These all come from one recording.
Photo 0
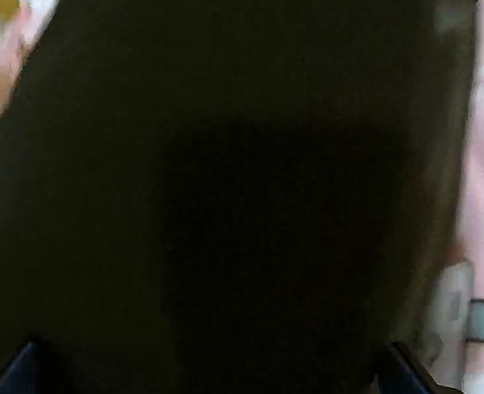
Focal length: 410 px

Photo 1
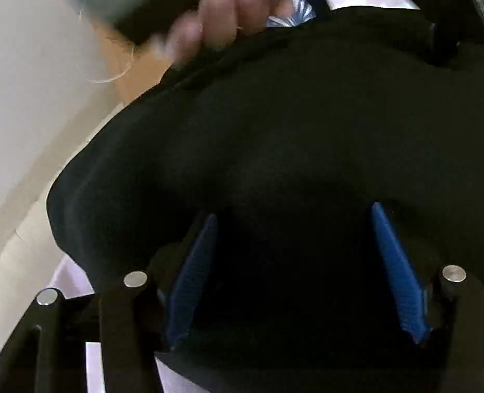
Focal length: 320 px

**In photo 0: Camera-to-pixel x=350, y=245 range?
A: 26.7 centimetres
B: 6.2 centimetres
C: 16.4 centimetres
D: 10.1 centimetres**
D

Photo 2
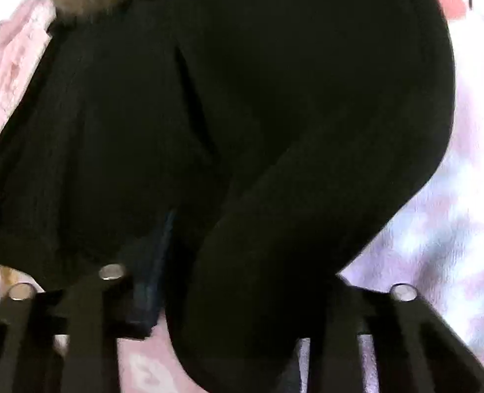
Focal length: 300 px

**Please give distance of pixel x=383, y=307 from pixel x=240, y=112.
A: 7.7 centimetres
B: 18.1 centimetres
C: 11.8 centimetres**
C

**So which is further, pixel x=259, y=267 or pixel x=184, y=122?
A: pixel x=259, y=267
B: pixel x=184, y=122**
B

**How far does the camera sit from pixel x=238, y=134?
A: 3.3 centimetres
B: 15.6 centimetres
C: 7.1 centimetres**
B

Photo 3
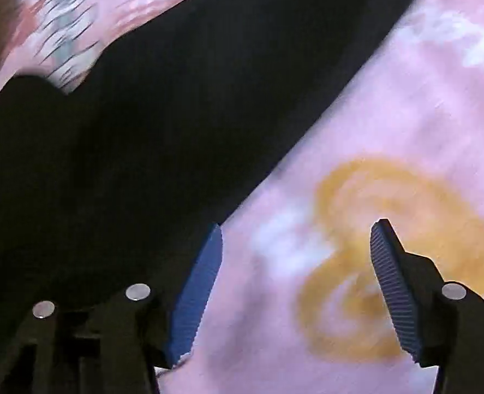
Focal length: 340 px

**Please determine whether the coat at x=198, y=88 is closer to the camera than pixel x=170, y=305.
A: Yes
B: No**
B

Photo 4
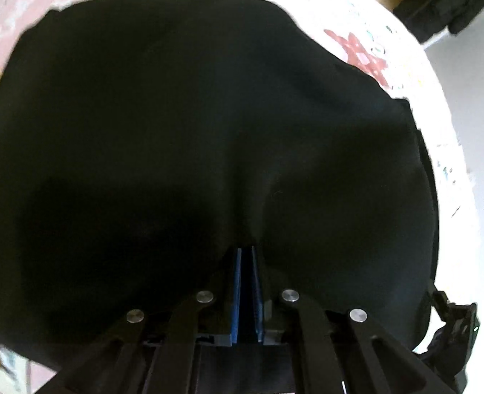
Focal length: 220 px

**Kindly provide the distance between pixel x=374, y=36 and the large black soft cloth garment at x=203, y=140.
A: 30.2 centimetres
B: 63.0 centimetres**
B

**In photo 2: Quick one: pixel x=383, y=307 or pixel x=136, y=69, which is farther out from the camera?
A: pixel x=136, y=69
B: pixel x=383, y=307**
A

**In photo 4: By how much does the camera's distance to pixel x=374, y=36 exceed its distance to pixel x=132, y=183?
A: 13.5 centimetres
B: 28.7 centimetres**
B

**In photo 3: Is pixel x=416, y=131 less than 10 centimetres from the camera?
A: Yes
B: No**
B

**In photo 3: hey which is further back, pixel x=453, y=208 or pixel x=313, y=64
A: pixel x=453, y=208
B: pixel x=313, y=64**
B

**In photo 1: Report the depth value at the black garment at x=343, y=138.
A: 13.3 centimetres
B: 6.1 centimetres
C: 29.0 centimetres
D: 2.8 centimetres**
A

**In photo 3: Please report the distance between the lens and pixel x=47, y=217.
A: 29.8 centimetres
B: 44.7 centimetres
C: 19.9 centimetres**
C

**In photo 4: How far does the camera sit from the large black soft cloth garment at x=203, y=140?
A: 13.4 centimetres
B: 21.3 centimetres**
A

